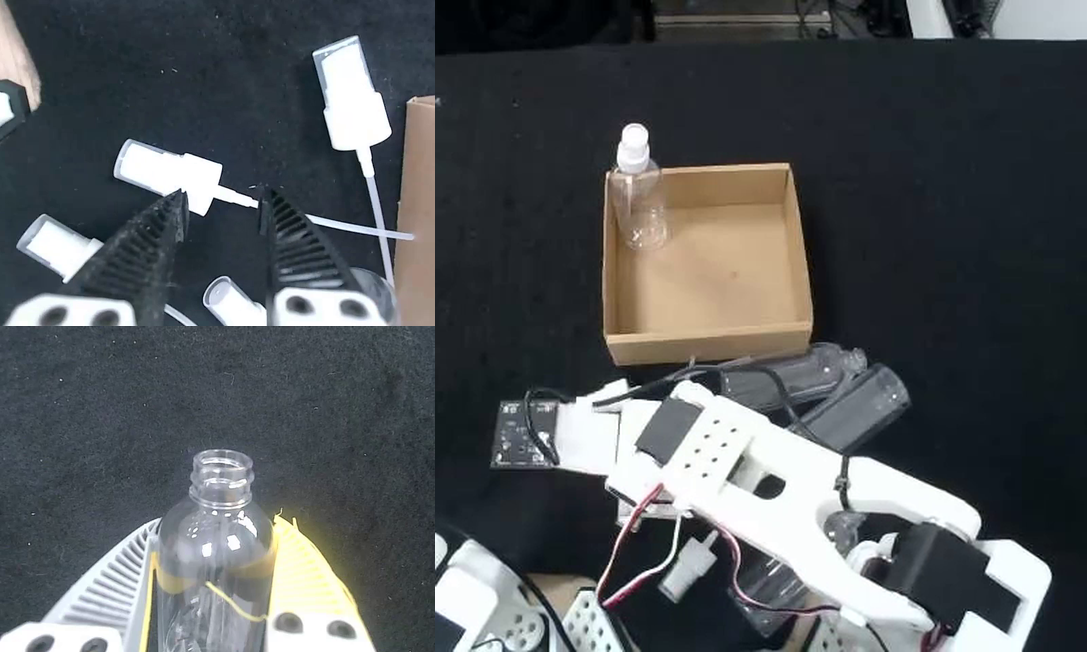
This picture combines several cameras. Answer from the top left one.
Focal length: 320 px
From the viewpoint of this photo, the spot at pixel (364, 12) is 0.13 m away.
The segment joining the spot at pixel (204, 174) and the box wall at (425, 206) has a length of 0.10 m.
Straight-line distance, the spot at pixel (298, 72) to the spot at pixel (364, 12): 0.03 m.
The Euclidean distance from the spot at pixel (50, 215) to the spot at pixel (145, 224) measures 0.07 m.
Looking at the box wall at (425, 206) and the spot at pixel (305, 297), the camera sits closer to the spot at pixel (305, 297).
